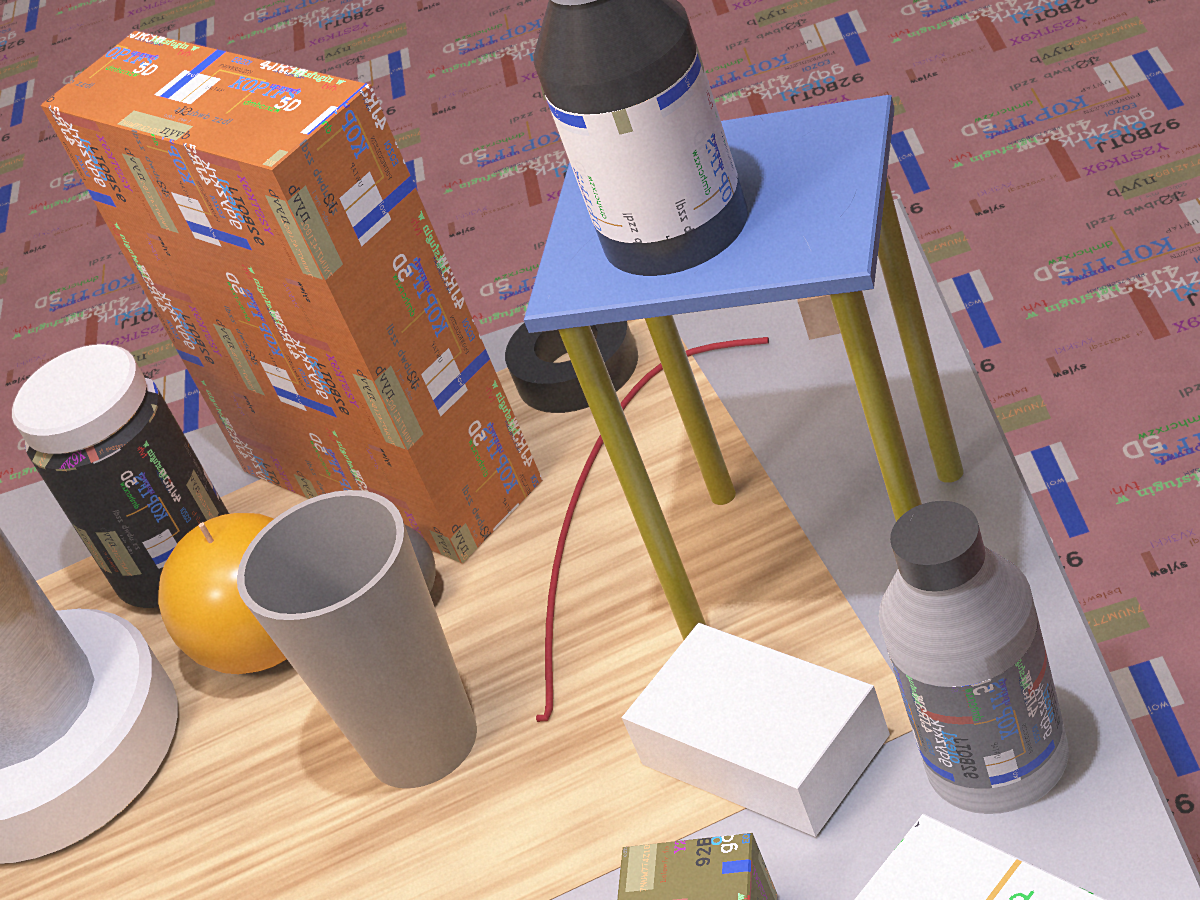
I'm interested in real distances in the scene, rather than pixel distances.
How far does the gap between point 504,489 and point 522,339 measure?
0.101 m

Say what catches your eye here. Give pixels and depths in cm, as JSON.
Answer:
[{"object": "box", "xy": [299, 280], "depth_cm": 87.9}]

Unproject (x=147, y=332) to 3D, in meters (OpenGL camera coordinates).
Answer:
(-0.517, 0.134, -2.466)

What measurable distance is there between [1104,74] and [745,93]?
40.9 cm

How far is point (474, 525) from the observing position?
3.174 ft

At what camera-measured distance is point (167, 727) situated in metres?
0.933

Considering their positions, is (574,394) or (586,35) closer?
(586,35)

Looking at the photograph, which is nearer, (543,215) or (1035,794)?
(1035,794)

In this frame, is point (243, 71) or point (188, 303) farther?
point (188, 303)

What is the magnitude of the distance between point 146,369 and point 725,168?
1747 millimetres

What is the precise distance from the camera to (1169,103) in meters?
2.211

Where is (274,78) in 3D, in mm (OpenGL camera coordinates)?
(-133, 152, -880)

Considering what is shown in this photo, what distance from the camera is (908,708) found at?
0.771 meters

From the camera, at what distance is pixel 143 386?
95.7 centimetres

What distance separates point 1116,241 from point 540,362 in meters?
1.181

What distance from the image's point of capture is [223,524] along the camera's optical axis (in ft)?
3.069

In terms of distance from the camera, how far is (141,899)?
2.879ft

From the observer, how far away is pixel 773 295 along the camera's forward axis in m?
0.743
